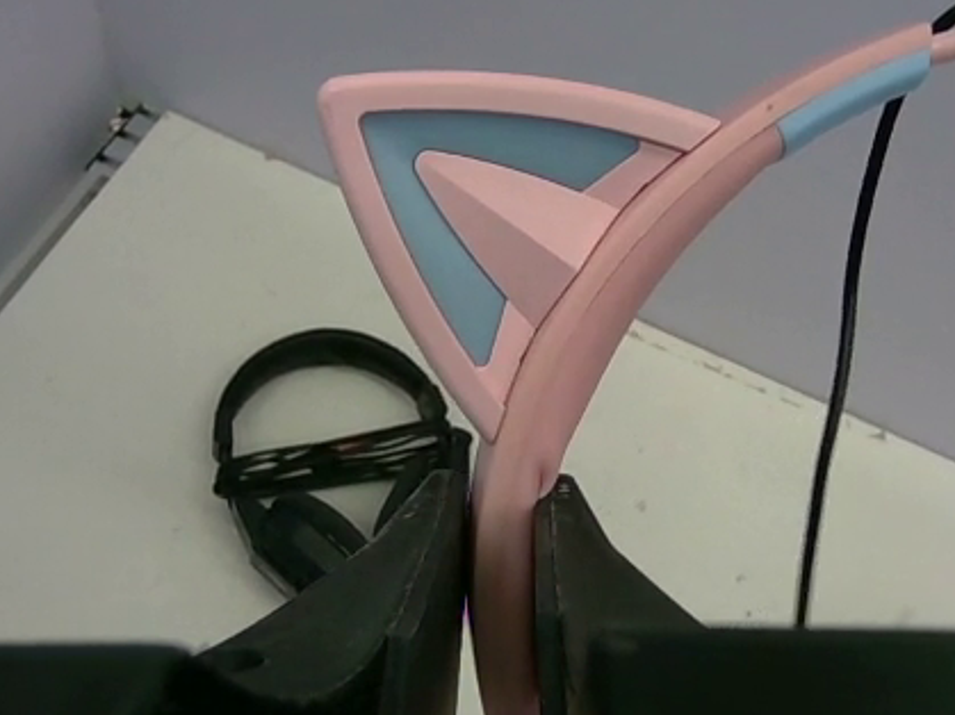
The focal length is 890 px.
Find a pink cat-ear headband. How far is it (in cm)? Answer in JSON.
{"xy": [525, 206], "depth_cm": 12.0}
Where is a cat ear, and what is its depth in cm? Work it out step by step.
Position in the image: (486, 183)
Edges: (329, 84), (582, 266)
Size in the image = √((582 - 329)² + (266 - 84)²) = 312 px
Actual size ≈ 4.3 cm
Distance from the camera = focal length × actual size / size in the image = 890 × 4.3 / 312 = 12.3 cm
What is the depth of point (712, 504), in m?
0.683
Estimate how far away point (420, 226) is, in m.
0.121
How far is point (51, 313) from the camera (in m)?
0.612
